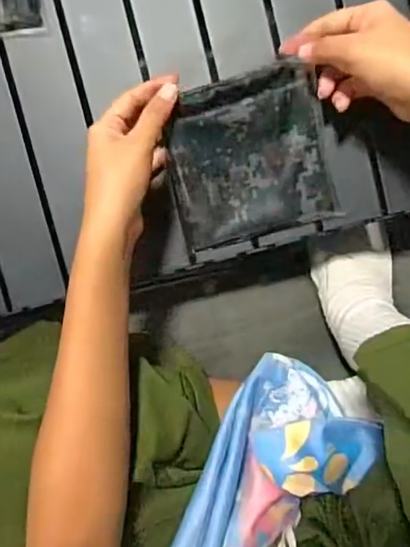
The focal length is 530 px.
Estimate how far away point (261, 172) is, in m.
0.44
